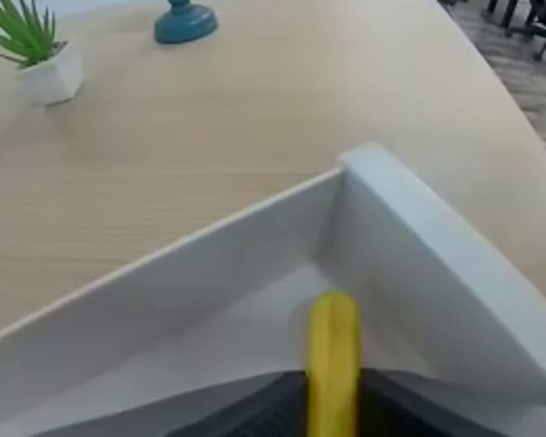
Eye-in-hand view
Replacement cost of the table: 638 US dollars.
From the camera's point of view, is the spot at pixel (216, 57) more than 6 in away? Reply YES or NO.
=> YES
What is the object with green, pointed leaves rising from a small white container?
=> It is a small potted plant.
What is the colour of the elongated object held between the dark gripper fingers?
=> The elongated object is yellow.
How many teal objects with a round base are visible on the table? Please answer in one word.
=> One
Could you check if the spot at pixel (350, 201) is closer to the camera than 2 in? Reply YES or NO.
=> NO
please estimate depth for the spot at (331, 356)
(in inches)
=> 4.1
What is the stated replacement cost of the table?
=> The stated replacement cost of the table is 638 US dollars.
